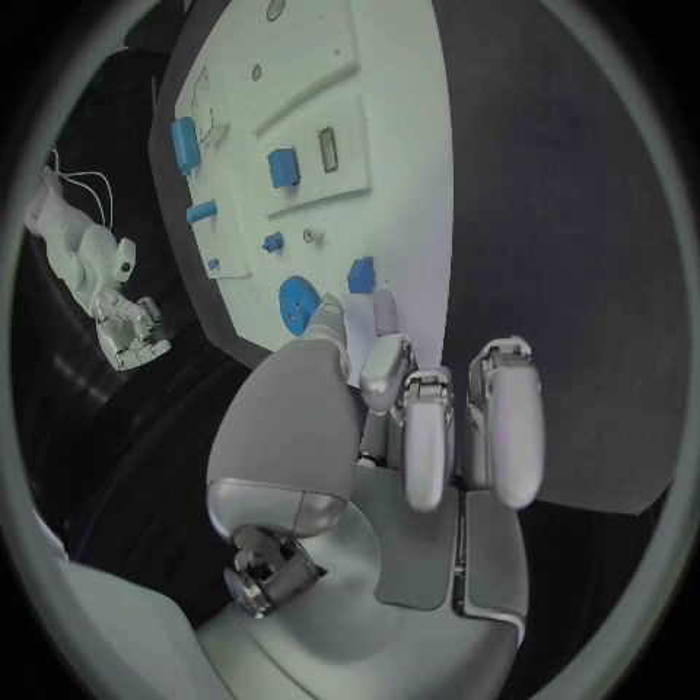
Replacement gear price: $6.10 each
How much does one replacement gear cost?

$6.10

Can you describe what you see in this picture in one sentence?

A grey robotic hand reaches toward a pale board holding blue parts, including a toothed gear and some blocks, while another robotic hand rests off to the left against a dark background.

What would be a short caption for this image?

Robot hand over blue assembly parts

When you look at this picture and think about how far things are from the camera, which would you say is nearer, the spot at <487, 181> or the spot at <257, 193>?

Of the spot at <487, 181> and the spot at <257, 193>, the shallower in depth is the spot at <487, 181>.

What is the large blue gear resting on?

The large blue gear is on the pale board, next to the tip of your thumb.

